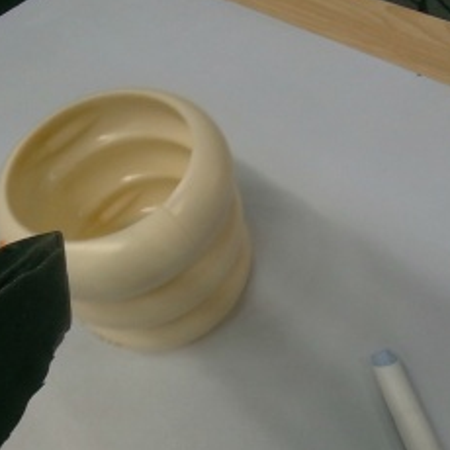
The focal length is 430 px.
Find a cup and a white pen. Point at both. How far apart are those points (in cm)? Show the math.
Cup: pixel (116, 177), depth ≈ 23.5 cm
White pen: pixel (407, 411), depth ≈ 18.6 cm
Offset in the image plane ≈ 17.8 cm
Depth offset = 23.5 − 18.6 = 4.9 cm
Straight-line distance = √(offset in the image plane² + depth offset²) = √(17.8² + 4.9²) = 18.5 cm
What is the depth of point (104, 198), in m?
0.240
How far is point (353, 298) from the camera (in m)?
0.225
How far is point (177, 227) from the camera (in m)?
0.153
